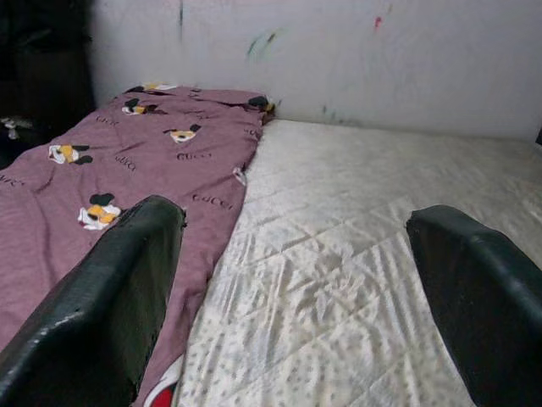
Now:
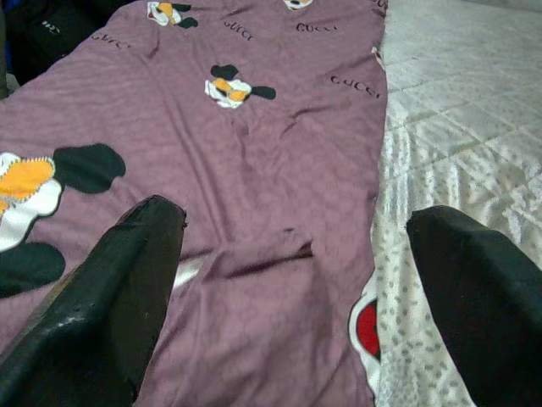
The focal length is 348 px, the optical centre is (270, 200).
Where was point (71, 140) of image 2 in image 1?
out of view
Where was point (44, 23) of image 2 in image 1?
out of view
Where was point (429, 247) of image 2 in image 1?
on the gripper
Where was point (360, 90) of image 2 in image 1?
[215, 204]
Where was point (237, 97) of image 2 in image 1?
[106, 219]
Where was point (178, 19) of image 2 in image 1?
[75, 158]
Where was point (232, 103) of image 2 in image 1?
[100, 226]
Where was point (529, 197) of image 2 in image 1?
[340, 277]
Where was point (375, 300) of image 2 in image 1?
[174, 384]
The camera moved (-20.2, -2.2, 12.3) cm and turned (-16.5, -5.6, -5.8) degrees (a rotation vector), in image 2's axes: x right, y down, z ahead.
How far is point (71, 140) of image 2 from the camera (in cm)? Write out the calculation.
Match in image 1: out of view, so can't triangulate
Depth by eye ≈ 49.7 cm
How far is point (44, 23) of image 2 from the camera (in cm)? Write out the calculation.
Match in image 1: out of view, so can't triangulate
Depth by eye ≈ 101.3 cm
